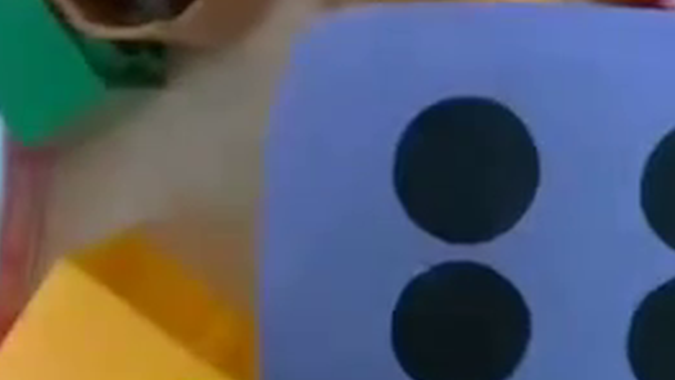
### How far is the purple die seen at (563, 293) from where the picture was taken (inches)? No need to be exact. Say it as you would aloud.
Four inches.

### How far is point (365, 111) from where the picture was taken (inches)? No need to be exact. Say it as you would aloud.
Four inches.

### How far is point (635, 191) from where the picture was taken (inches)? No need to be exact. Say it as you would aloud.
Four inches.

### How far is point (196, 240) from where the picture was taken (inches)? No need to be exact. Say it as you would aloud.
Seven inches.

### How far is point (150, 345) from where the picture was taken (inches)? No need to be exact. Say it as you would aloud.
Six inches.

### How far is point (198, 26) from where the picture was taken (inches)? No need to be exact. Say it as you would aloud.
Six inches.

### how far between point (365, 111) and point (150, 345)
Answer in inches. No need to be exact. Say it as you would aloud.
Three inches.

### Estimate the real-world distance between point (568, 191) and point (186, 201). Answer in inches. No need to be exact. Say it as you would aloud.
Four inches.

